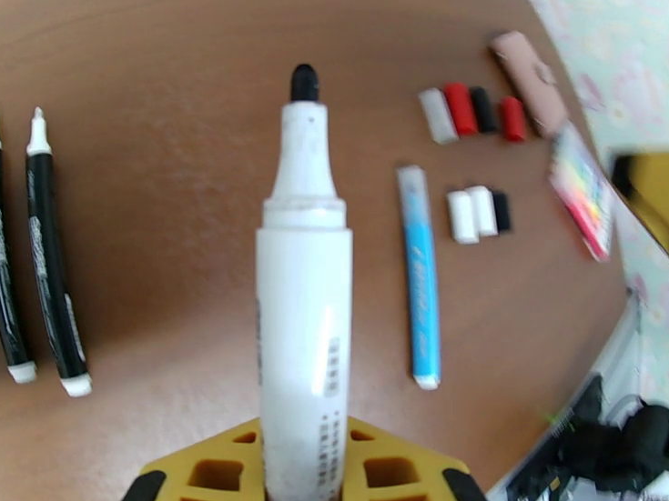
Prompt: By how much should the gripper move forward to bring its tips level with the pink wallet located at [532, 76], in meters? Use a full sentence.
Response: To be level with the pink wallet located at [532, 76], the gripper must still advance 0.287 meters.

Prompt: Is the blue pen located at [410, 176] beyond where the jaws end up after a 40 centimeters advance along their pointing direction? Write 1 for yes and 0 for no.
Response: 0

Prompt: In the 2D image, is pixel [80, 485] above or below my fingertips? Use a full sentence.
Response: Pixel [80, 485] appears below the fingertips in the 2D image.

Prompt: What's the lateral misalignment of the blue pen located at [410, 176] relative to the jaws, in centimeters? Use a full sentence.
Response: The side-to-side move that centers the gripper on the blue pen located at [410, 176] is 6.2 centimeters to the right.

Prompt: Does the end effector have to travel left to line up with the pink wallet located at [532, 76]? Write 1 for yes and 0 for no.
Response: 0

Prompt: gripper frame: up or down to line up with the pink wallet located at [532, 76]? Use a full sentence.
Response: To aim directly at the pink wallet located at [532, 76], the end effector must shift, in its own frame, up.

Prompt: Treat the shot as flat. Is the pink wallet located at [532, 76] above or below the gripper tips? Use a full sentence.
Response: In the shot, the pink wallet located at [532, 76] is above the gripper tips.

